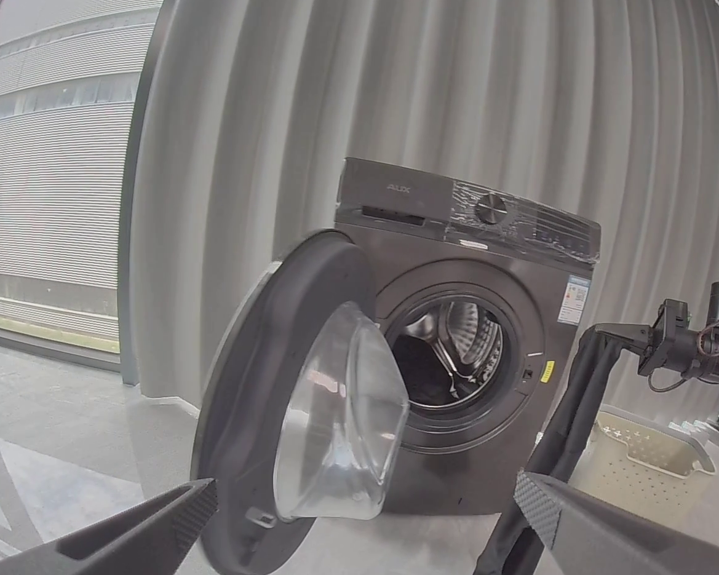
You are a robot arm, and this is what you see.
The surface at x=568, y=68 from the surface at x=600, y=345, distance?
1204 mm
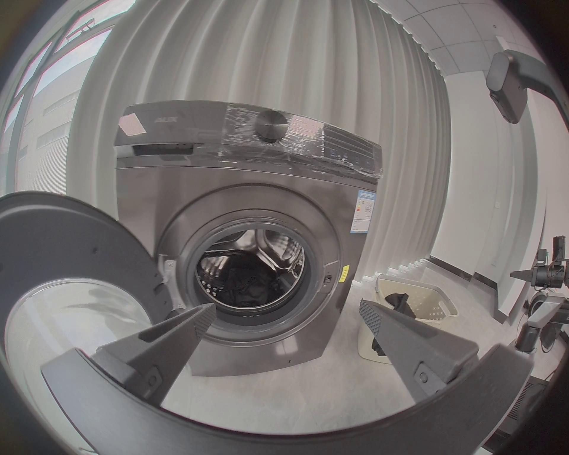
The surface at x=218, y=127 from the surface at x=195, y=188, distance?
109 mm
